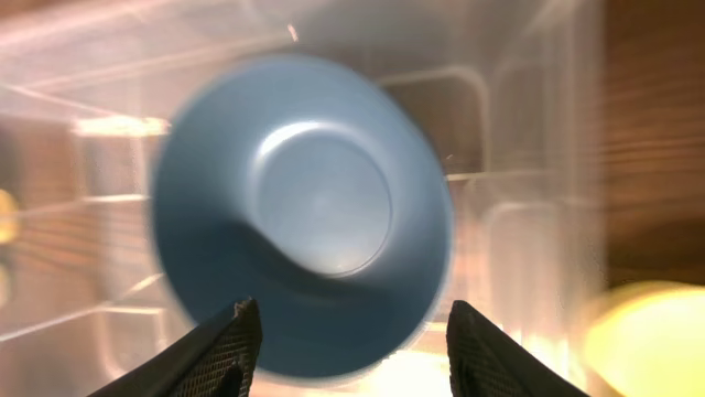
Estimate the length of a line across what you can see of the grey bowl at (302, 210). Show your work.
True size ~ 18.0 cm
Edges: (194, 101), (409, 338)
Size in pixels = sqrt((409 - 194)**2 + (338 - 101)**2) = 320 px
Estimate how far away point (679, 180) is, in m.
0.21
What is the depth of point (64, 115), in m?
0.35
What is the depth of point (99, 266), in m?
0.35
